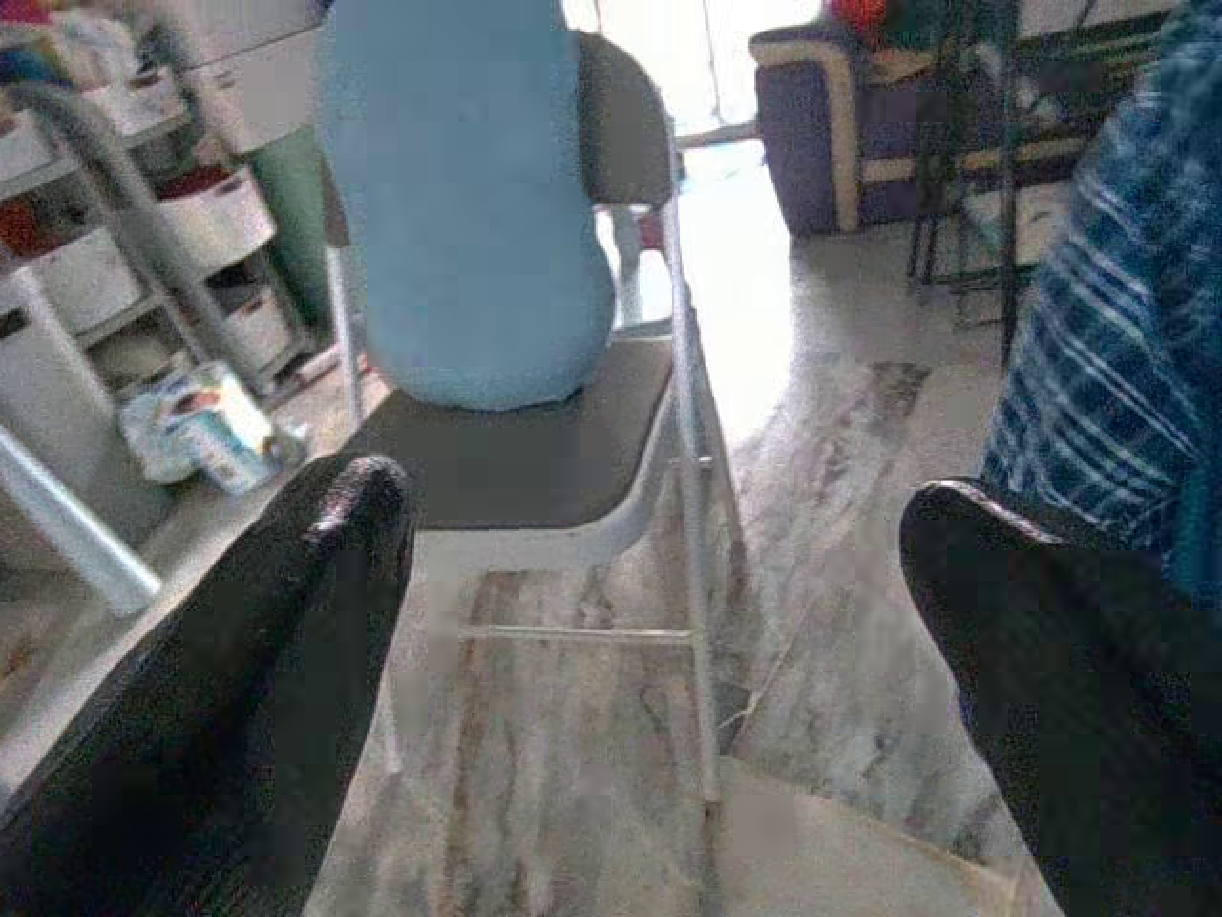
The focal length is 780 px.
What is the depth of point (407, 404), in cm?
88.4
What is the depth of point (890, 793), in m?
0.821
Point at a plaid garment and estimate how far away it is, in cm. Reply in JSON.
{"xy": [1114, 381], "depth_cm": 27.2}
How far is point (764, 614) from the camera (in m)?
1.036
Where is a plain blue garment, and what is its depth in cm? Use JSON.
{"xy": [447, 119], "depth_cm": 74.8}
